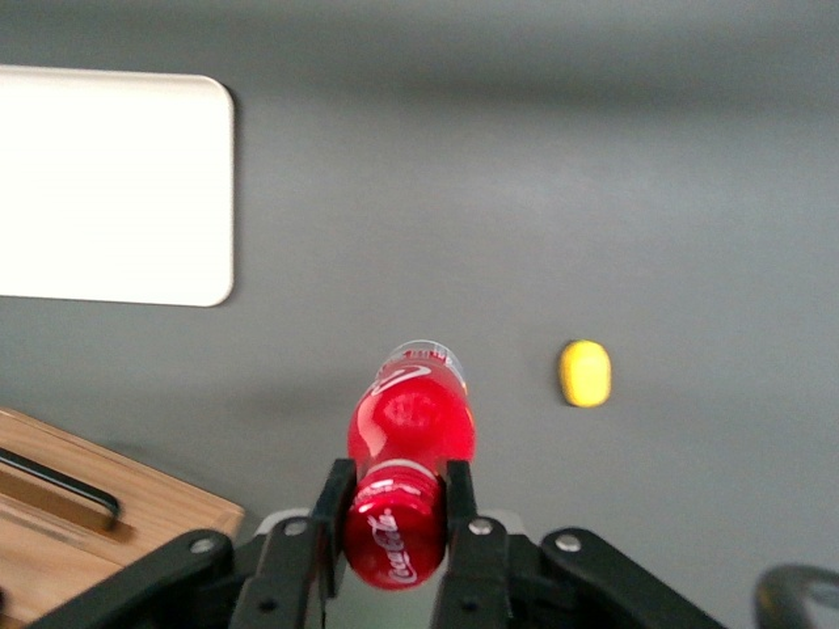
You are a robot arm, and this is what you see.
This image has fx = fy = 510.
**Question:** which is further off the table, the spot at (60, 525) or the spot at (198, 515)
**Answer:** The spot at (60, 525)

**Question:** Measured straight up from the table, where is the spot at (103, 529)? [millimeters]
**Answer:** 135 mm

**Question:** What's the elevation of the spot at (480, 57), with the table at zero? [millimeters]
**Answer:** 0 mm

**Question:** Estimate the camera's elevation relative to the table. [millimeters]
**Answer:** 606 mm

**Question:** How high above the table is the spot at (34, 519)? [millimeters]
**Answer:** 156 mm

